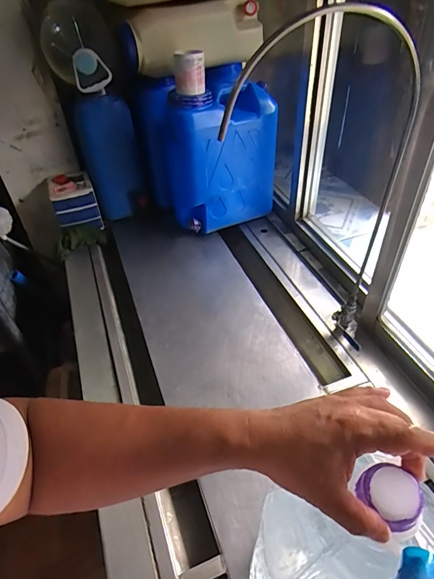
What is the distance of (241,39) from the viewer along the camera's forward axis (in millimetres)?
1145

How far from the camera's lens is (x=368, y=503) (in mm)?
296

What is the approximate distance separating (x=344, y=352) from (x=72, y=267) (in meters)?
0.83

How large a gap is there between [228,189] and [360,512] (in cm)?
99.6

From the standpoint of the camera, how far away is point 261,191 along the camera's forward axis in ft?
4.05

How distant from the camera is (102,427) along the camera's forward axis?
32.3cm

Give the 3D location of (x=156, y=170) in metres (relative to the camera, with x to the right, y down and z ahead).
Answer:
(-0.191, -0.377, 1.227)

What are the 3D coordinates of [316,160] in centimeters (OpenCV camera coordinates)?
(29.1, -37.7, 112.6)

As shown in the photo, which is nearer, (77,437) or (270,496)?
(77,437)

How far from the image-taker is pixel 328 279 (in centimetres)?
109.1

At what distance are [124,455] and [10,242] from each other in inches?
44.50

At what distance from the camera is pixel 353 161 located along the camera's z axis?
1491 mm

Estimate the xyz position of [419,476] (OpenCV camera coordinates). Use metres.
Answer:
(0.163, 0.151, 0.311)

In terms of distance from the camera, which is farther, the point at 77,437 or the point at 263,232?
the point at 263,232

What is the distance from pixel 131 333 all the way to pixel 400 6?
3.712 feet

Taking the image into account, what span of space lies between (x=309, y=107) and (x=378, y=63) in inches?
13.55

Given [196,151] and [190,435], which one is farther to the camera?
[196,151]

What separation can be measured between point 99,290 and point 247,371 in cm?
47.9

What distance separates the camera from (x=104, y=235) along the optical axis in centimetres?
131.8

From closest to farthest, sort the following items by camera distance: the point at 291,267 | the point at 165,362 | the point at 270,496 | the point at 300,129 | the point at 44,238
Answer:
the point at 270,496
the point at 165,362
the point at 300,129
the point at 291,267
the point at 44,238

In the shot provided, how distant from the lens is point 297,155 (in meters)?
1.10

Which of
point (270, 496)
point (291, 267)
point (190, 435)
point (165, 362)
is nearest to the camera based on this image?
point (190, 435)

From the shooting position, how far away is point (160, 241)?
1.24 meters
